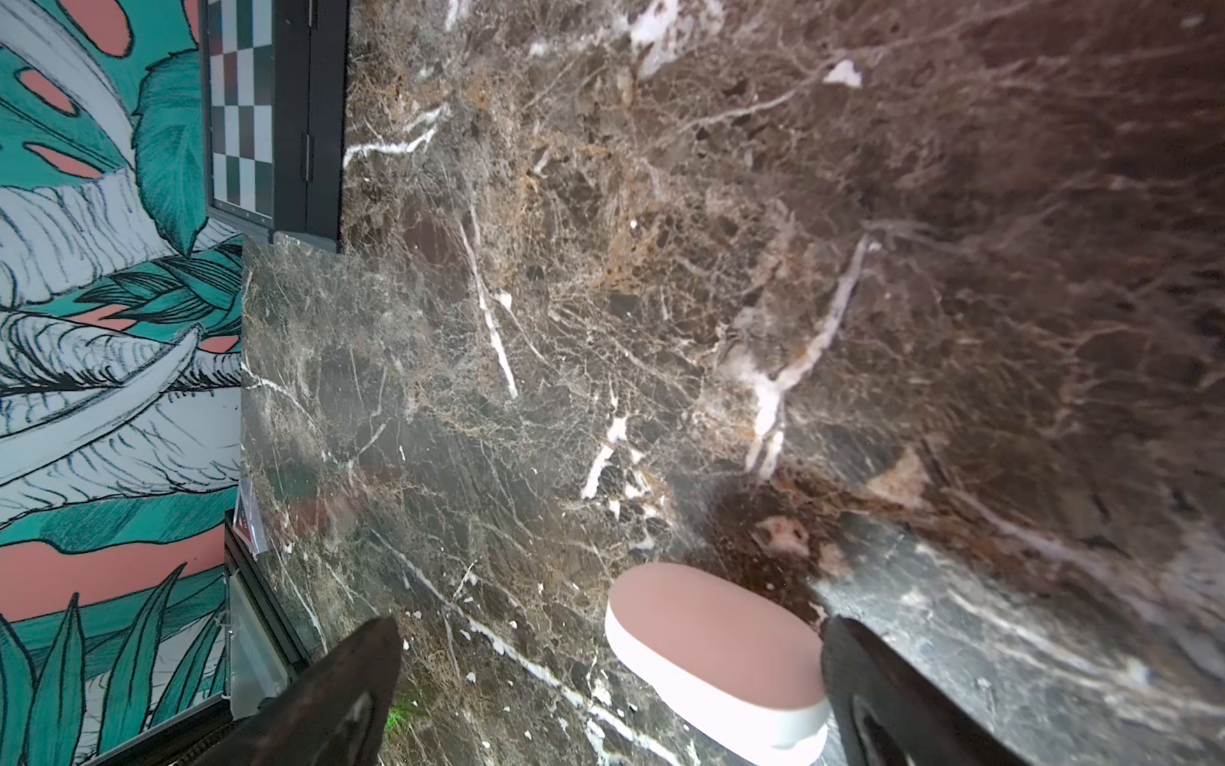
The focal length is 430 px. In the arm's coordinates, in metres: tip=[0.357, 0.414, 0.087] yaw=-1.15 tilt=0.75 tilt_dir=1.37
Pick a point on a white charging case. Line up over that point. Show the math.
White charging case: at (725, 652)
Spot straight below the gripper: (647, 605)
Gap right in the image ≈ 0.019 m
Gap up in the image ≈ -0.006 m
Image right, in the arm's axes = (cos(yaw), sin(yaw)) = (cos(-1.15), sin(-1.15)) = (0.408, -0.913)
Image up, in the arm's axes = (-sin(yaw), cos(yaw)) = (0.913, 0.408)
Move = gap right × image right + gap up × image up = 0.019 × (0.408, -0.913) + (-0.006) × (0.913, 0.408) = (0.002, -0.020) m
Goal = tip + move = (0.357, 0.414) + (0.002, -0.020) = (0.359, 0.394) m
Length of the move = √(0.002² + (-0.020)²) = 0.02010 m
Lined up before the move (within 0.02 m)? 0.02010 ≥ 0.02, so no
